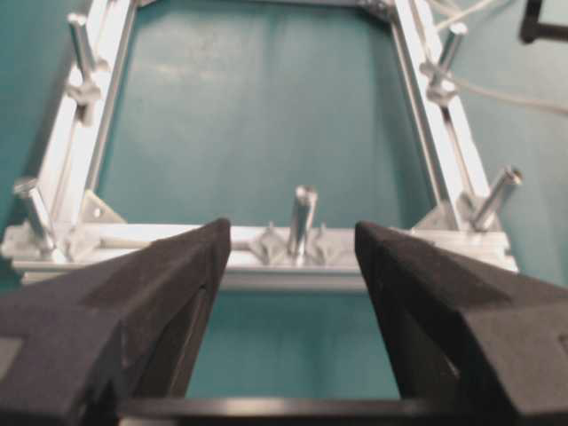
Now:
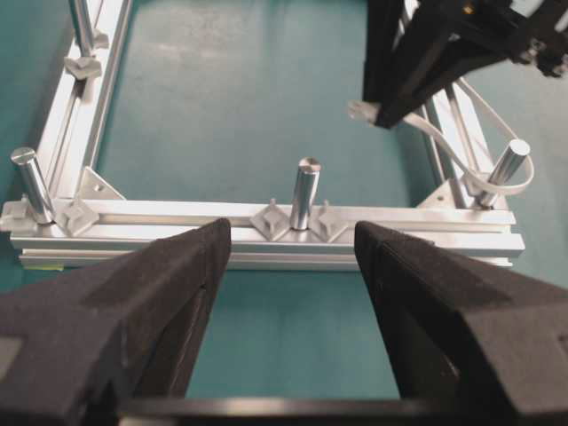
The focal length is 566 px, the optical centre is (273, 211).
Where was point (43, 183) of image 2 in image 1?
[44, 209]
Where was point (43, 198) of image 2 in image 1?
[44, 224]
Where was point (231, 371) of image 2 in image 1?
[229, 394]
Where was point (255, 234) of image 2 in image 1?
[252, 258]
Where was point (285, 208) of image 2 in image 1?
[282, 231]
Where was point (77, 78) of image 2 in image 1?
[78, 103]
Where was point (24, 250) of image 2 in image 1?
[26, 274]
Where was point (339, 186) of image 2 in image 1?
[336, 208]
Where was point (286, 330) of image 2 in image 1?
[283, 353]
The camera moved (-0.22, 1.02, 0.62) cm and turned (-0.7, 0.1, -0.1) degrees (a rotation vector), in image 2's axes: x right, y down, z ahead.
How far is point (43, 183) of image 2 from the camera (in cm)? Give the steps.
In image 1: (44, 209)
Lens distortion: small
Without the rotation = (44, 209) rotated by (0.7, -0.1, 0.1) degrees = (43, 202)
Parallax in y = 202 - 183 = 19 px
Pixels from centre = 202 - 211 = -9 px
Depth = (focal length * move down - pixels from centre * move ahead) / parallax = (566 * 1.02 - (-9) * 0.62) / 19 = (577.32 - (-5.58)) / 19 = 582.9 / 19 = 30.7 cm
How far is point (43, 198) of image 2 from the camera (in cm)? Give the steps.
In image 1: (44, 224)
Lens distortion: small
Without the rotation = (44, 224) rotated by (0.7, -0.1, 0.1) degrees = (43, 217)
Parallax in y = 217 - 198 = 19 px
Pixels from centre = 217 - 211 = 6 px
Depth = (focal length * move down - pixels from centre * move ahead) / parallax = (566 * 1.02 - 6 * 0.62) / 19 = (577.32 - 3.72) / 19 = 573.6 / 19 = 30.2 cm
